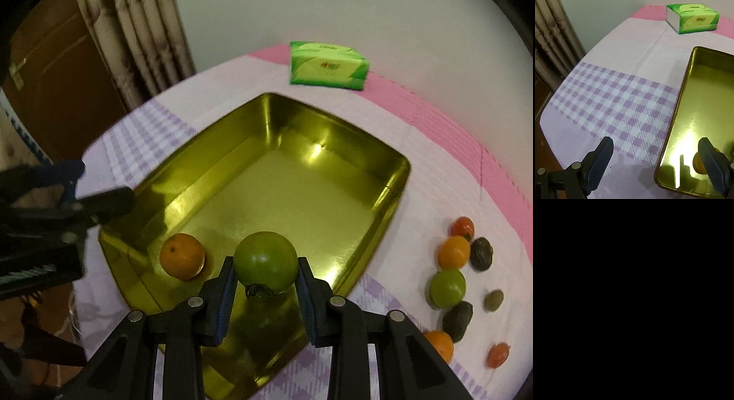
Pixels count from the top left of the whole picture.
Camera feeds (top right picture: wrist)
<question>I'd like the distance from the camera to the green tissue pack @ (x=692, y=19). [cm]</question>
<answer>28.7</answer>
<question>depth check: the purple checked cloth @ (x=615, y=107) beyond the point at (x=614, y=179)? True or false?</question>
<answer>true</answer>
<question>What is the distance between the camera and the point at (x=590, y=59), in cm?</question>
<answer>33.8</answer>
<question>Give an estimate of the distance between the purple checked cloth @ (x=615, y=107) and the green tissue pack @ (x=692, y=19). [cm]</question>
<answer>29.9</answer>
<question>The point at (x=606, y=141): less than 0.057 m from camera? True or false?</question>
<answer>false</answer>
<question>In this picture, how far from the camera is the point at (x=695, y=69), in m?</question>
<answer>0.248</answer>
